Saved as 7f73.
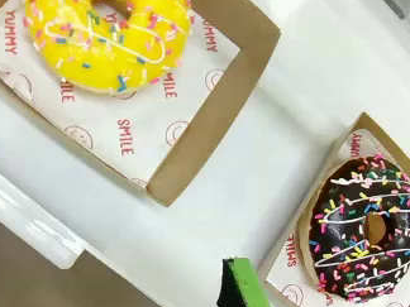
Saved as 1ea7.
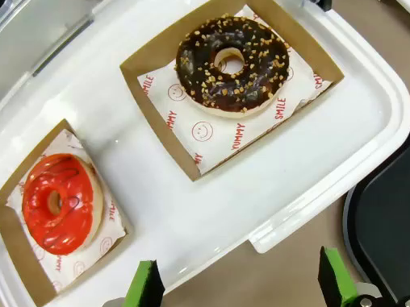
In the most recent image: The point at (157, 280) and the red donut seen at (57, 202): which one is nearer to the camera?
The point at (157, 280).

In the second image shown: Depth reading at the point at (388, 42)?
23.6 cm.

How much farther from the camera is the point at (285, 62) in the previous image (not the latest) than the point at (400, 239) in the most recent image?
7.3 cm.

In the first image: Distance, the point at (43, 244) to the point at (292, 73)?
17.1 cm.

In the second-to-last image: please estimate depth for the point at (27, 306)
22.7 cm.

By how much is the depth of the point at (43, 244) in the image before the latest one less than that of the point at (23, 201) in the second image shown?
3.7 cm.

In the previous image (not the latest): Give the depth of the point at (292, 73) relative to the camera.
27.2 cm.

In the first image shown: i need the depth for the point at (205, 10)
26.0 cm.

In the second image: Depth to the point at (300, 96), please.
23.7 cm.

